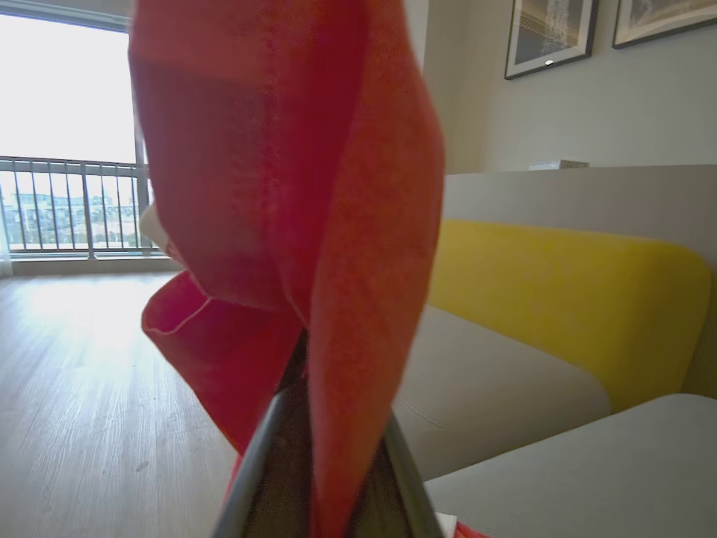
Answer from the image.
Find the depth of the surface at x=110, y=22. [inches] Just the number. 117.2
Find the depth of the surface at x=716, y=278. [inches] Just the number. 32.0
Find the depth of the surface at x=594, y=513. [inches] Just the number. 17.2
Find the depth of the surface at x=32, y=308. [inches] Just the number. 80.7
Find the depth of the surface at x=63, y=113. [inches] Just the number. 114.6
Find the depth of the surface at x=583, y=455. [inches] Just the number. 21.8
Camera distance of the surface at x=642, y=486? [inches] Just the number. 19.2
